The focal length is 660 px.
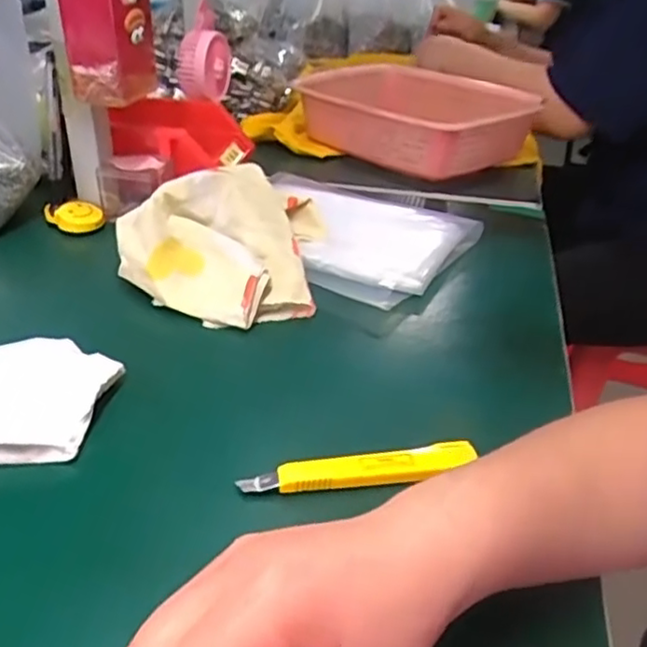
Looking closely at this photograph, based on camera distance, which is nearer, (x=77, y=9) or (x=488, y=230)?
(x=77, y=9)

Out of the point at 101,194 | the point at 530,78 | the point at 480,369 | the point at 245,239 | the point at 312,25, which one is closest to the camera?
the point at 480,369

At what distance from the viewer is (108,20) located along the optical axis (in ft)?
1.804

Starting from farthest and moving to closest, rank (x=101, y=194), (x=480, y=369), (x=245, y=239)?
(x=101, y=194) > (x=245, y=239) > (x=480, y=369)

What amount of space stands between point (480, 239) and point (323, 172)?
0.233 metres

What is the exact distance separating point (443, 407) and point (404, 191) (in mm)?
313

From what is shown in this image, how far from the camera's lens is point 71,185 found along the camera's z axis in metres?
0.672

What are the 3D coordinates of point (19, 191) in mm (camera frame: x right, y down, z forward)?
(-285, -124, 620)

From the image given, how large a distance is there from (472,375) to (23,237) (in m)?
0.446

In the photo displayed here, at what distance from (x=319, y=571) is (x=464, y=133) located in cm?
60.8

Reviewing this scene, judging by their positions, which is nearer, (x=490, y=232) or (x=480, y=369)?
(x=480, y=369)

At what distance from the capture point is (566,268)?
1.020 metres

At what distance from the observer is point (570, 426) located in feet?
1.126

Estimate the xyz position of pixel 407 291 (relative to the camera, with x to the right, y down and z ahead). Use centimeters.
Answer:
(6.9, -2.6, 54.2)

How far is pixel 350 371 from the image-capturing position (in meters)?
0.512

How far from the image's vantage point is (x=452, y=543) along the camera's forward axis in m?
0.235

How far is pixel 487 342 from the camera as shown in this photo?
49.1 cm

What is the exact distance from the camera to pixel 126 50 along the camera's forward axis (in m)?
0.564

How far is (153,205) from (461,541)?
1.331 ft

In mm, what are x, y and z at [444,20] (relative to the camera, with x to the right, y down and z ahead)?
(204, -512, 1121)

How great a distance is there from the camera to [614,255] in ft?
3.370

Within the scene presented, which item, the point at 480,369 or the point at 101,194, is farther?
the point at 101,194

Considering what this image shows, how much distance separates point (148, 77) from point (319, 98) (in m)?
0.280
